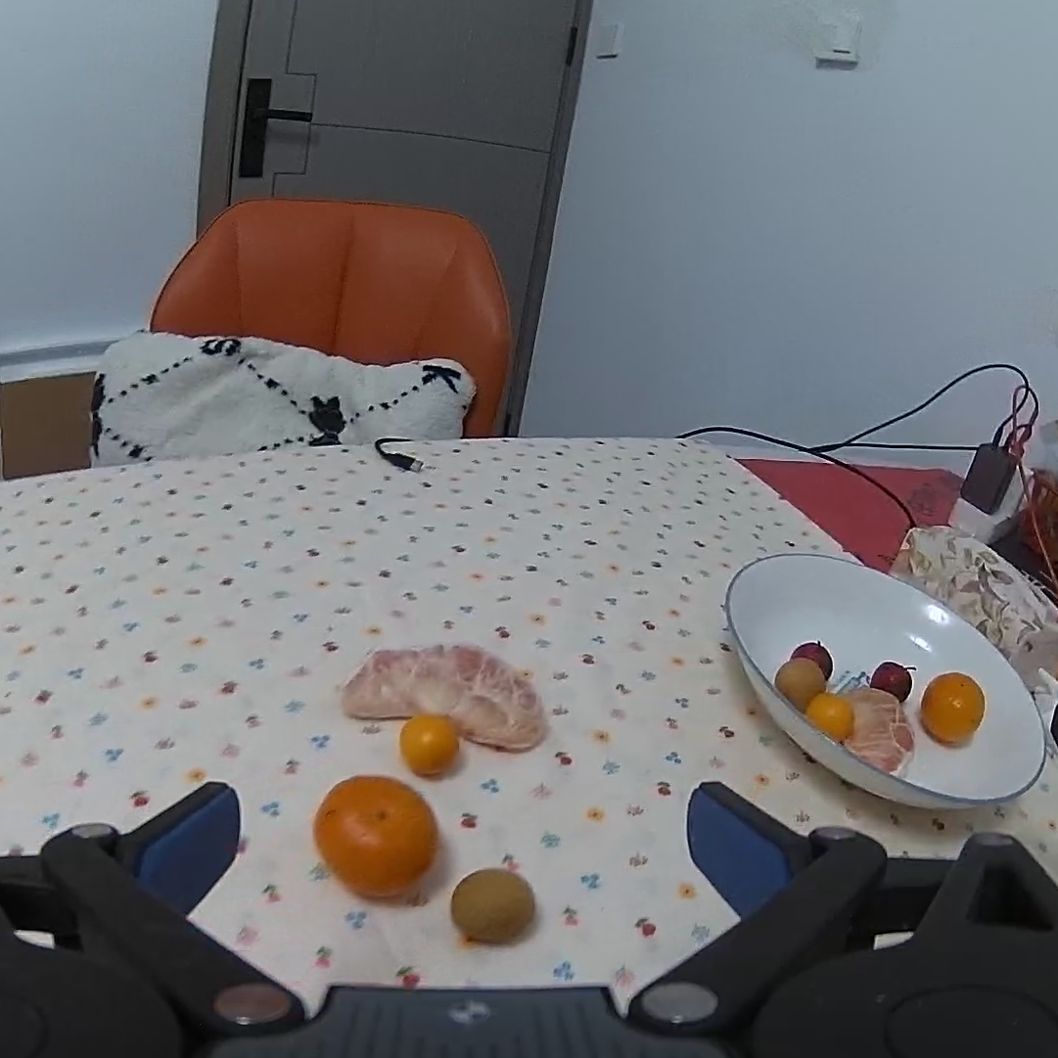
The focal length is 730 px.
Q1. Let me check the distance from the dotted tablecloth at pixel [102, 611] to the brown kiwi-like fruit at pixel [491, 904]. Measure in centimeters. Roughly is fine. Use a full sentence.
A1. The distance from the dotted tablecloth at pixel [102, 611] to the brown kiwi-like fruit at pixel [491, 904] is 25 cm.

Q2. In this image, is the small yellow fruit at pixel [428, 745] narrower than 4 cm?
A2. Yep.

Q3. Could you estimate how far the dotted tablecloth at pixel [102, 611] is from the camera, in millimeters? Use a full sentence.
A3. Looking through the camera, the dotted tablecloth at pixel [102, 611] is about 347 mm away.

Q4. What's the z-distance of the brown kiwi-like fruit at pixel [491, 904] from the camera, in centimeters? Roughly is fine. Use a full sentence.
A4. From the lens, the brown kiwi-like fruit at pixel [491, 904] is about 22 cm away.

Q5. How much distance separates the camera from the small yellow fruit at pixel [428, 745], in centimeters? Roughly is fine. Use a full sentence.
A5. The small yellow fruit at pixel [428, 745] appears at a camera distance of 28 cm.

